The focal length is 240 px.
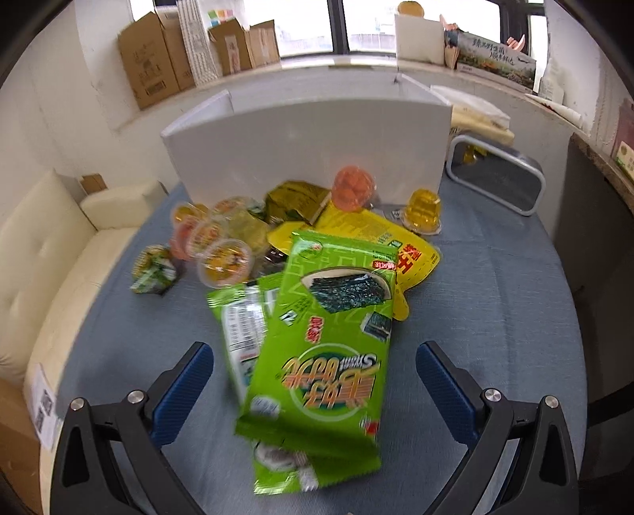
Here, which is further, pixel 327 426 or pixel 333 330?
pixel 333 330

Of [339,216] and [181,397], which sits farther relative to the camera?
[339,216]

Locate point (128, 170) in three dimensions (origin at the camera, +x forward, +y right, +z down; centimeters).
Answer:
(65.5, -68.8, -38.6)

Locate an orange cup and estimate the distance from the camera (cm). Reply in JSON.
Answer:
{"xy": [353, 186], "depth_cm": 19.9}

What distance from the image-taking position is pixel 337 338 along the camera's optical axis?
0.117m

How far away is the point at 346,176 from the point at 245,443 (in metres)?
0.216

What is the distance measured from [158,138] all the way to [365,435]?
2.700 ft

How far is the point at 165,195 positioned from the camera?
728mm

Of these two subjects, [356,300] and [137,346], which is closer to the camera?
[356,300]

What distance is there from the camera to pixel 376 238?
0.172m

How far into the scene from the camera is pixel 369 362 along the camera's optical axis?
0.111 m

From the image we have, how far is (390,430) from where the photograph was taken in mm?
113

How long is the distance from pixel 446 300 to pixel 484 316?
0.112 feet

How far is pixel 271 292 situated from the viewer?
0.153m

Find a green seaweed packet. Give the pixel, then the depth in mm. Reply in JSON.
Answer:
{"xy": [329, 345], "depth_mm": 116}

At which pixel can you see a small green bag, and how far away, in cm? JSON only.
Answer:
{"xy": [155, 273], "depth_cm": 19.5}

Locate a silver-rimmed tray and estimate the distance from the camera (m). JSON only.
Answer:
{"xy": [495, 174], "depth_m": 0.240}

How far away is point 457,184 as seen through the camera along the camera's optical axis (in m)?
0.249

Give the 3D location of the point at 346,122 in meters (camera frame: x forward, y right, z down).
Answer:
(0.173, 0.028, -0.126)

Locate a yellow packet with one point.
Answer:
(369, 234)

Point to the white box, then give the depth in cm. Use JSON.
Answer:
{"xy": [309, 139], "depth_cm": 18.9}

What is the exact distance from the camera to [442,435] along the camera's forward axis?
104 millimetres

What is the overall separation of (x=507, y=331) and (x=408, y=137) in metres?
0.178
